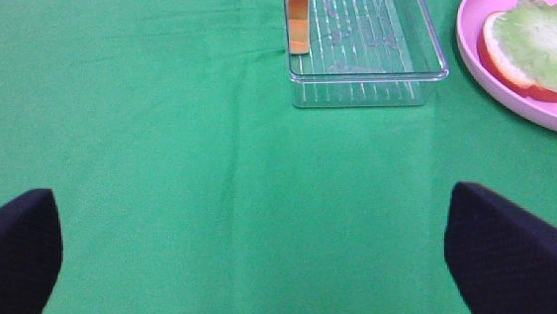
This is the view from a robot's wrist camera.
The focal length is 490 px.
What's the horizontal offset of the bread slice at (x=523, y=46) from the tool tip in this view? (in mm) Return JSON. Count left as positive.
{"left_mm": -252}
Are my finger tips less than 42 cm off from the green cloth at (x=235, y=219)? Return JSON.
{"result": true}
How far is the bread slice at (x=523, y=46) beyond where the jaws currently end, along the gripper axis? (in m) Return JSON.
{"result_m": 0.33}
